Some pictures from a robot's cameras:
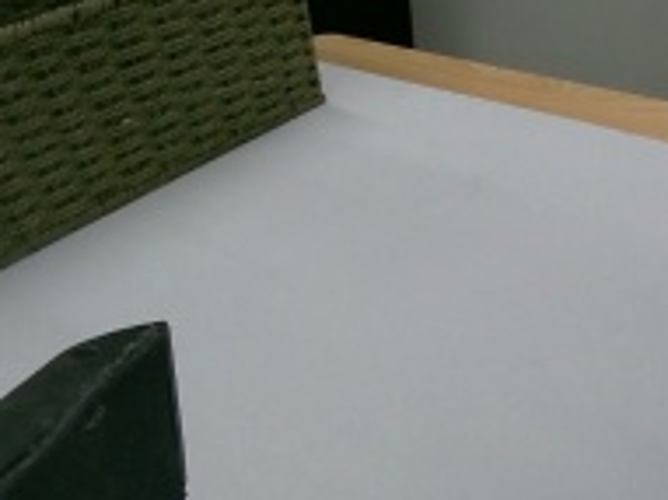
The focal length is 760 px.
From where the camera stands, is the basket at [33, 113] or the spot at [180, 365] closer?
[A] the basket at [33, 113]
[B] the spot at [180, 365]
B
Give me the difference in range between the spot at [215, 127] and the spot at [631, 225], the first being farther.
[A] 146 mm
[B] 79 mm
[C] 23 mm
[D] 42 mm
A
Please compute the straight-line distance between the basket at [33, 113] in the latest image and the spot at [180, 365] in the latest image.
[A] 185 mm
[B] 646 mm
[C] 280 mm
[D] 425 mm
A
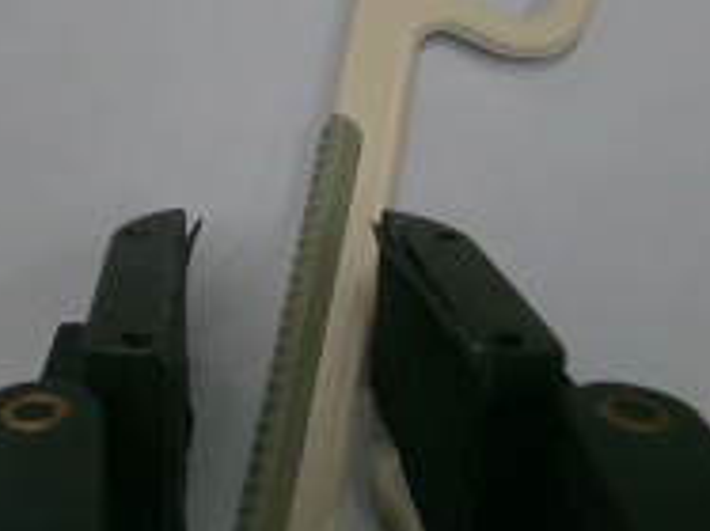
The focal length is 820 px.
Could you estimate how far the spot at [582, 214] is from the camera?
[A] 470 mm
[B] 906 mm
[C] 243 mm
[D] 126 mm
D
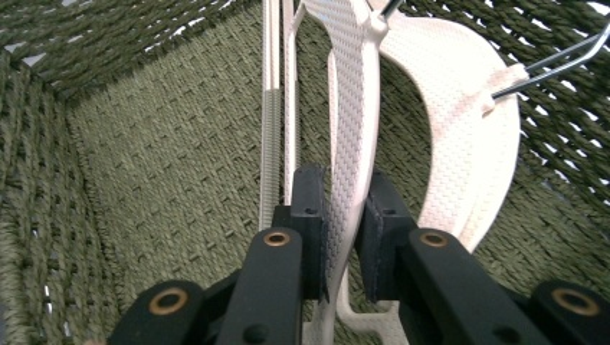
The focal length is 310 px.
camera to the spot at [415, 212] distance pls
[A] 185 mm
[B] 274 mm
A
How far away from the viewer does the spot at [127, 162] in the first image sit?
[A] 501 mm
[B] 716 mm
A
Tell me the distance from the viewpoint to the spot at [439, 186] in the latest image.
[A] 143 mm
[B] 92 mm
B
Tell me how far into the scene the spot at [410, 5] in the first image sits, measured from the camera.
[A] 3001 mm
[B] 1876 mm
B
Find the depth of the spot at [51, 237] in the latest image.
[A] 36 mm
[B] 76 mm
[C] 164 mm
C
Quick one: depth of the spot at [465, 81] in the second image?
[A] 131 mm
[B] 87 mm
A
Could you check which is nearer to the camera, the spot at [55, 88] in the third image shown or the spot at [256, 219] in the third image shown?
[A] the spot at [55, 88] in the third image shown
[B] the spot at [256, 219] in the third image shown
B
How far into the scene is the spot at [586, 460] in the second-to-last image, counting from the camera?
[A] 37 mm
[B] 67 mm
B
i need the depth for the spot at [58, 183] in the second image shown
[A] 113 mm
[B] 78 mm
A
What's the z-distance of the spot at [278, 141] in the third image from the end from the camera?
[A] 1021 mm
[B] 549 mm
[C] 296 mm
B
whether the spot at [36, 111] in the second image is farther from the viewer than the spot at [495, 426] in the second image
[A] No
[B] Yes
B
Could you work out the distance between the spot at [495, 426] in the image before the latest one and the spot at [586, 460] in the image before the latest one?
8 mm
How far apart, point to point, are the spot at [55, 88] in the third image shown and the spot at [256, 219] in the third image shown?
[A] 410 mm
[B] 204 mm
B
